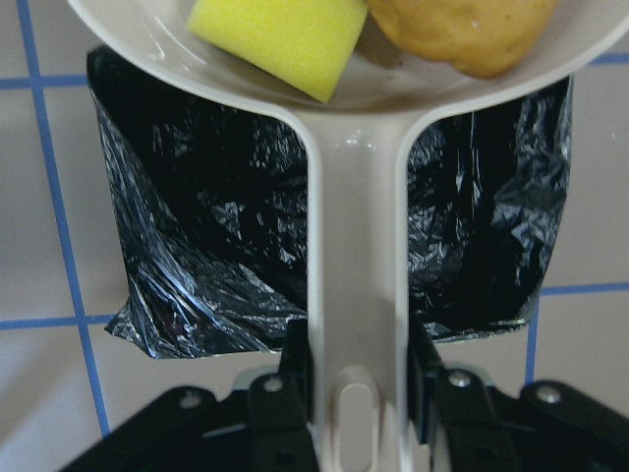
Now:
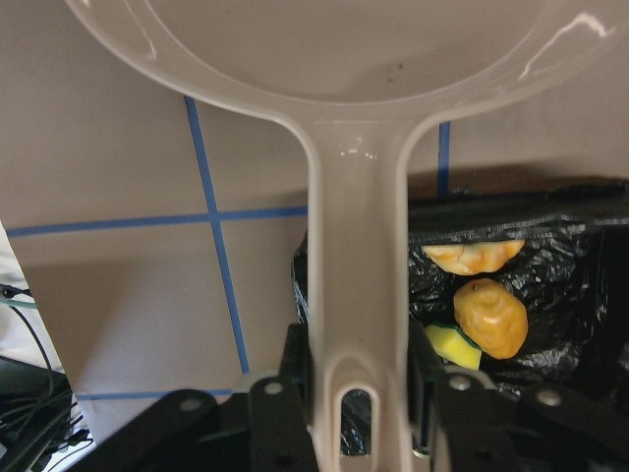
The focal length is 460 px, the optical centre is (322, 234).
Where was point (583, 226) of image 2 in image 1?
hidden
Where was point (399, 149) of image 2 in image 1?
moved
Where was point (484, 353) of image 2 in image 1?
hidden
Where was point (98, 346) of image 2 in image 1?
out of view
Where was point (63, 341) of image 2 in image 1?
out of view
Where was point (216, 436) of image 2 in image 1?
on the gripper
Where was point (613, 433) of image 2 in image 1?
on the gripper
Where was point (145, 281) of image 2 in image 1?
out of view
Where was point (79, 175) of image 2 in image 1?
out of view
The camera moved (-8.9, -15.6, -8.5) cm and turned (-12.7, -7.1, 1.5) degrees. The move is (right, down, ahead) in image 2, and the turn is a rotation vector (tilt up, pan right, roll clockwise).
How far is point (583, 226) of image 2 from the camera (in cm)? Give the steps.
Same point in image 1: hidden, so can't triangulate
Depth ≈ 37.5 cm
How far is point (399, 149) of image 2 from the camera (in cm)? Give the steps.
Same point in image 1: it moved, so can't triangulate
Depth ≈ 14.3 cm
